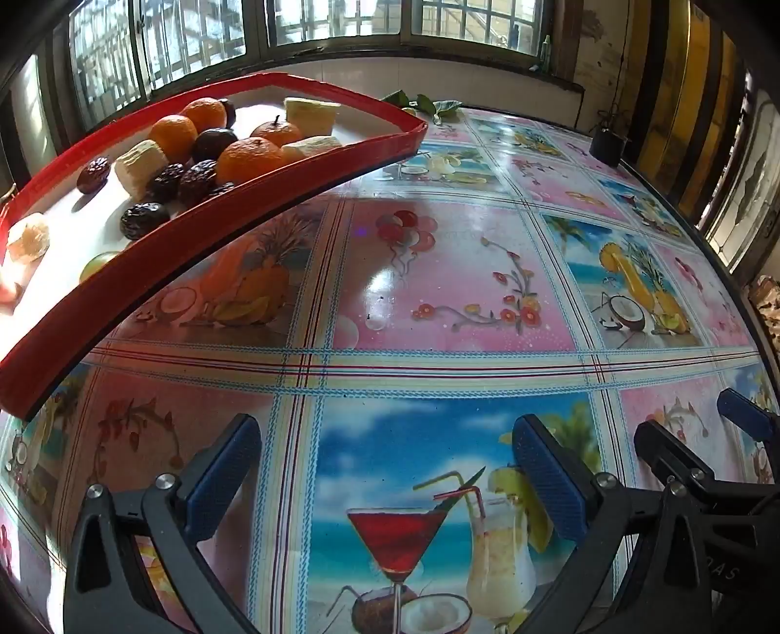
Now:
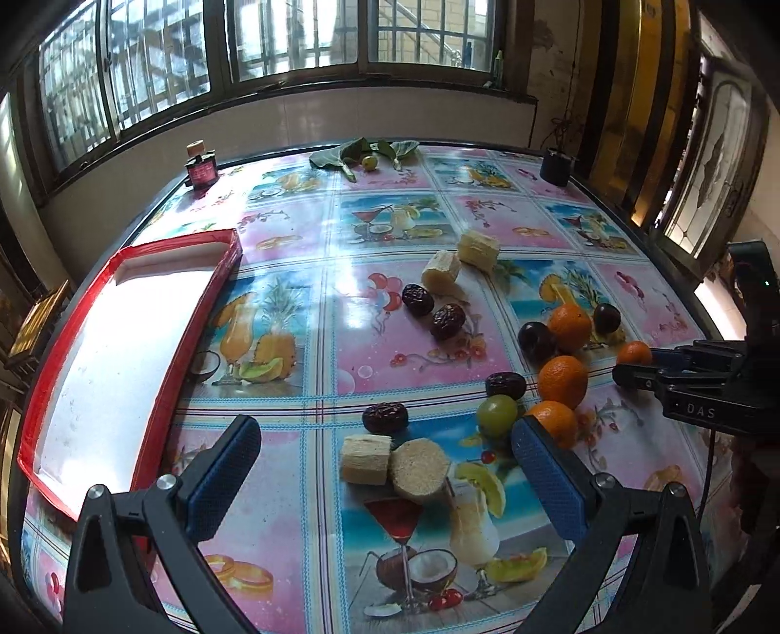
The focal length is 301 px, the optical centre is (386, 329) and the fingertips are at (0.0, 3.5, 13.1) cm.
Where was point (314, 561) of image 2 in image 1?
[264, 584]
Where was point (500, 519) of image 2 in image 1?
[542, 554]
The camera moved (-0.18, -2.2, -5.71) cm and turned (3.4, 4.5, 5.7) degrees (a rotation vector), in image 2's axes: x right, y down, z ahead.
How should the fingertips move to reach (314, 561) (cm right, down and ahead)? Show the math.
In image 1: (264, 584)
Lens distortion: too large to triangulate
Estimated depth ≈ 12.1 cm
Right of the camera ≈ -3.8 cm
Down from the camera ≈ 12.2 cm
From the fingertips = (right, down, depth) - fingertips = (-3.8, 12.2, 12.1) - (0.0, 3.5, 13.1) = (-3.8, 8.7, -1.0) cm
Between the fingers? no
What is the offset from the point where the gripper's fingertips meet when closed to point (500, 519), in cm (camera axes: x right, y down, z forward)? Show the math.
In image 1: (542, 554)
Lens distortion: too large to triangulate
Estimated depth ≈ 13.6 cm
Right of the camera ≈ 6.4 cm
Down from the camera ≈ 10.7 cm
From the fingertips = (right, down, depth) - fingertips = (6.4, 10.7, 13.6) - (0.0, 3.5, 13.1) = (6.4, 7.2, 0.5) cm
Between the fingers? no
